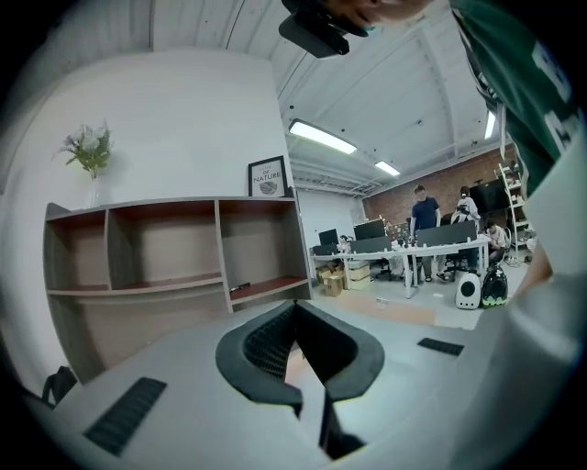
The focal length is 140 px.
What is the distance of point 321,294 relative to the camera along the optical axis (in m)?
2.926

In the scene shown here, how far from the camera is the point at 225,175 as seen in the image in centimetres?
48.9

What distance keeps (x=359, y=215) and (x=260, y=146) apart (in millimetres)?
5087

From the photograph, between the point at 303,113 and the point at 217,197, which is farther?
the point at 303,113

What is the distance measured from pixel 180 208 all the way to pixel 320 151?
2865 mm

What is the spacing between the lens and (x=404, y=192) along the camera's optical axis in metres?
3.899

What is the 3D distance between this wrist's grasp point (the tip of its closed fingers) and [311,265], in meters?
3.910

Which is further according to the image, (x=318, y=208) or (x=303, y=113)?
(x=318, y=208)

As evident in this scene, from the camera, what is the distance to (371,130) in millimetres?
2036

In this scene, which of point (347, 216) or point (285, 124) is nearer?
point (285, 124)

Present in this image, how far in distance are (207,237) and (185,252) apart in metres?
0.090

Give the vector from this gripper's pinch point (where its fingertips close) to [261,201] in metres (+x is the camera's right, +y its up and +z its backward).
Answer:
(-0.112, 0.157, -0.313)

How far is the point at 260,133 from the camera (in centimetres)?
59.6

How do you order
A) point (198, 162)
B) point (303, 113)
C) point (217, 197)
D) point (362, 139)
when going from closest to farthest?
point (217, 197) < point (198, 162) < point (303, 113) < point (362, 139)

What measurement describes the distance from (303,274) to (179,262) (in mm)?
420

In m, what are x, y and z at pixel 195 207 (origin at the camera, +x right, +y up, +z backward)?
(-0.295, 0.079, -0.358)

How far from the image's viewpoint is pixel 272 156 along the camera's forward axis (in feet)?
2.018

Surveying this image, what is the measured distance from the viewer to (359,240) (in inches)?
98.53

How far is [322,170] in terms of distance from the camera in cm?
311.7

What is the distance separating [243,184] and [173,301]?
489mm

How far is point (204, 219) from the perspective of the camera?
16.72 inches

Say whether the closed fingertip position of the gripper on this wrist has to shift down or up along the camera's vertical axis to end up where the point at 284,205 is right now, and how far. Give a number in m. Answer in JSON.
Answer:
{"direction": "up", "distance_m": 0.160}

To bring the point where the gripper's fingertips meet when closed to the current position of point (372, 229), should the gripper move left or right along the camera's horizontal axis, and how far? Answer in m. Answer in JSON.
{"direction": "right", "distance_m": 1.395}

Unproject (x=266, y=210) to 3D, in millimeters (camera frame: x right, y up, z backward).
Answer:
(-109, 91, -518)

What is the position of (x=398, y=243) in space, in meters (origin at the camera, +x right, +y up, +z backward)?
(1.699, -0.153, -1.971)

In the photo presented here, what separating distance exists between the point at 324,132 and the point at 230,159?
1.574 meters

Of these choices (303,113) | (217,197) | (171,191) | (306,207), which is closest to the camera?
(217,197)
